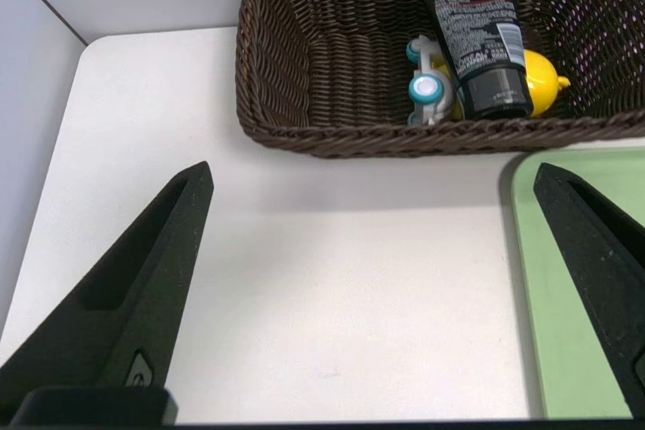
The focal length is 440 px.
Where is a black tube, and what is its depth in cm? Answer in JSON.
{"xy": [481, 43], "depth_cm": 30.6}
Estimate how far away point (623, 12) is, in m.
0.324
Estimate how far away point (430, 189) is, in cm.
37.5
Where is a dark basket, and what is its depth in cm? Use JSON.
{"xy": [383, 140], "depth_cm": 28.4}
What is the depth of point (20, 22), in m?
0.400
